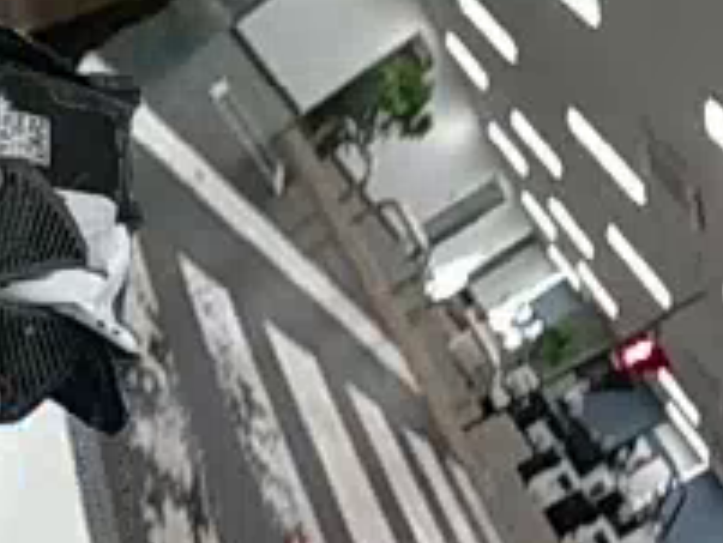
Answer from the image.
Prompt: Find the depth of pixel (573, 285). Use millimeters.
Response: 8095 mm.

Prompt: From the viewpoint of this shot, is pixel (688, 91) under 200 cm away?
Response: No.

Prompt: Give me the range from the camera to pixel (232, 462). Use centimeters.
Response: 268.6 cm.

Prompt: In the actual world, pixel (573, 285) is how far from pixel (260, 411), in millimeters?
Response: 5532 mm.

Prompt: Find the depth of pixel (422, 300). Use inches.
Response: 316.7 in.

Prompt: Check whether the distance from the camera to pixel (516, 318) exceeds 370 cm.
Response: Yes.

